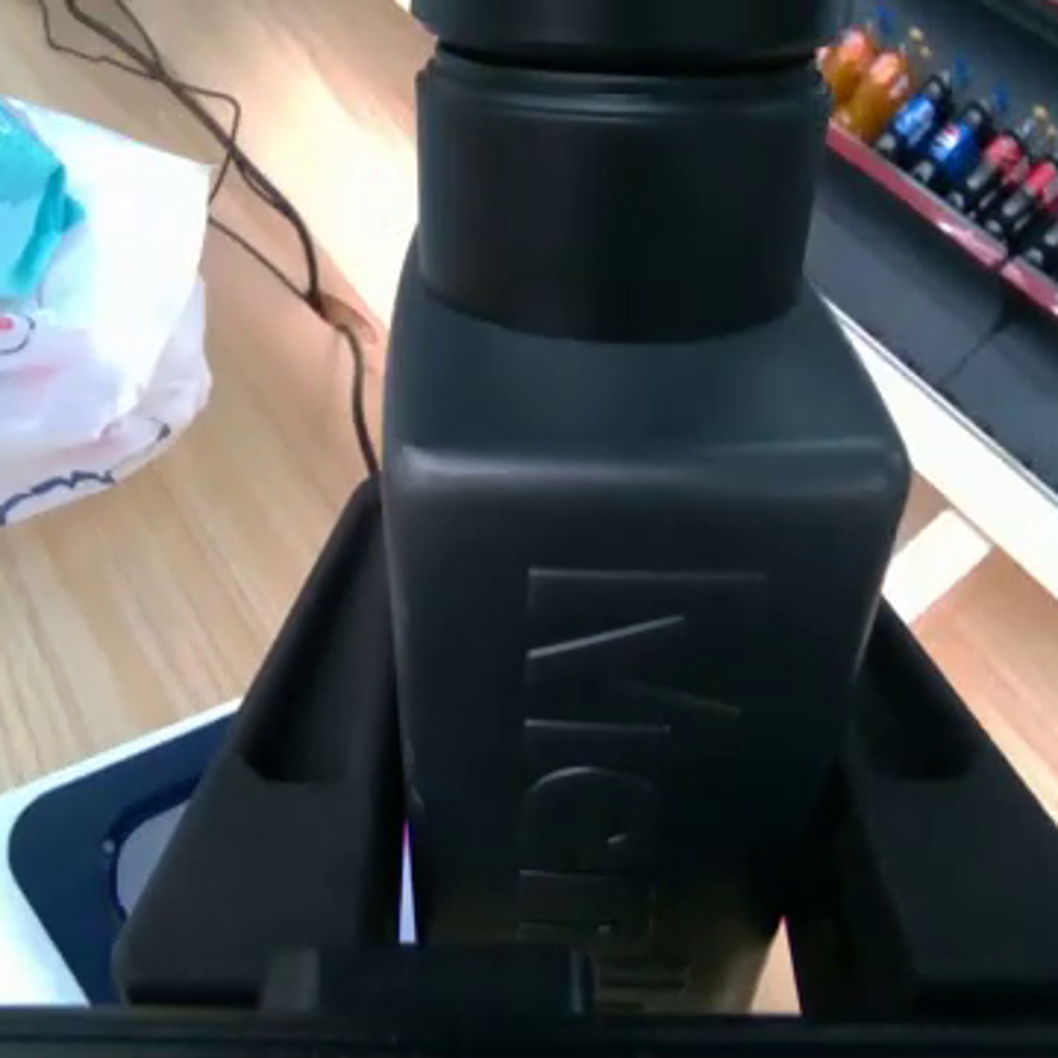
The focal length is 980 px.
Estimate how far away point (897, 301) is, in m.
1.82
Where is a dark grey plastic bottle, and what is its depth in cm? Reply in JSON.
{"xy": [648, 459], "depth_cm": 6.3}
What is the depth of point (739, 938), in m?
0.09
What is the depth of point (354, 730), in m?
0.08
